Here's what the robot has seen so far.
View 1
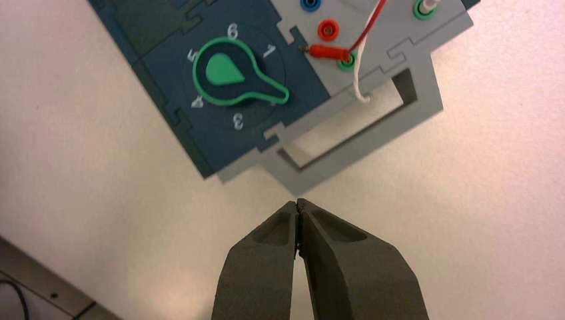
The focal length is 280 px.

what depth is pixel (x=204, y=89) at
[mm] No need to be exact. 180 millimeters.
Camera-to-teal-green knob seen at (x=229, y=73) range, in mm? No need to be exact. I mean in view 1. 175 millimeters.
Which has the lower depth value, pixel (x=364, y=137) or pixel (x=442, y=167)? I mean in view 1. Pixel (x=364, y=137).
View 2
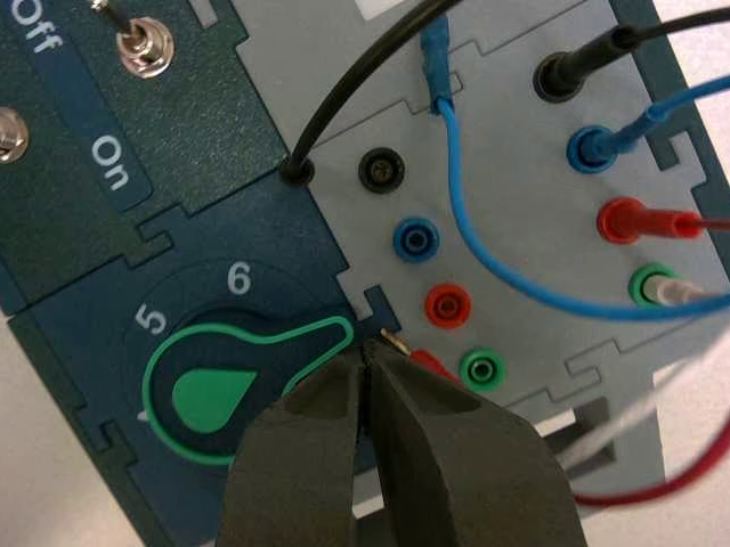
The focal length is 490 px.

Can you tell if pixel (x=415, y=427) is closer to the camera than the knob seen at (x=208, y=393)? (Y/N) Y.
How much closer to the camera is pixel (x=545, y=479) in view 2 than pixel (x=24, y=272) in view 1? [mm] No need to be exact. 356 millimeters.
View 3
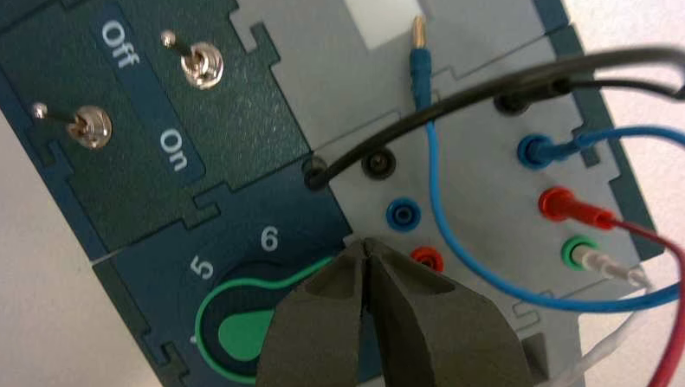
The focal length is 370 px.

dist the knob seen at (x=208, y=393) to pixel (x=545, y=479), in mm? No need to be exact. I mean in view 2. 91 millimeters.
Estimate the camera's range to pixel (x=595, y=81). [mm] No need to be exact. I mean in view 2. 141 millimeters.
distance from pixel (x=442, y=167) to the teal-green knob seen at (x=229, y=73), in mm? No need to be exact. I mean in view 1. 219 millimeters.
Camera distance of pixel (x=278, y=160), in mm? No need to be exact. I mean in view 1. 201 millimeters.
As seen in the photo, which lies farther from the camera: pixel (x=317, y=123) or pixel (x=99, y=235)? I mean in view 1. Pixel (x=99, y=235).
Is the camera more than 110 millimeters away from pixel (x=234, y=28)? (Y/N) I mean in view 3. Y.
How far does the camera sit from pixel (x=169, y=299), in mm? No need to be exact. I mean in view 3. 158 millimeters.
